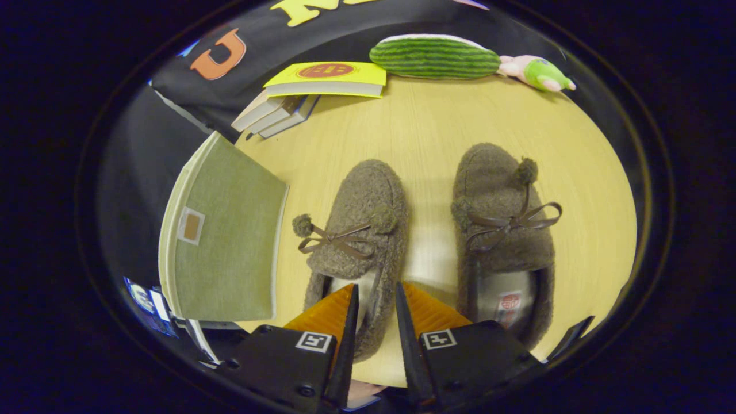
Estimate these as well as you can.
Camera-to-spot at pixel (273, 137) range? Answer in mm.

435 millimeters

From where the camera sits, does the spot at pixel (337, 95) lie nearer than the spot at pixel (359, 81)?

no

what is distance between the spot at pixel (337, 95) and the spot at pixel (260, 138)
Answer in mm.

289 millimeters

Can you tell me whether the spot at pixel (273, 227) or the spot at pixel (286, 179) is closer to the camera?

the spot at pixel (273, 227)

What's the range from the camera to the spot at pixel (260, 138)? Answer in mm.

476 millimeters

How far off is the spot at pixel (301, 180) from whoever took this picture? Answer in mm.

308 millimeters

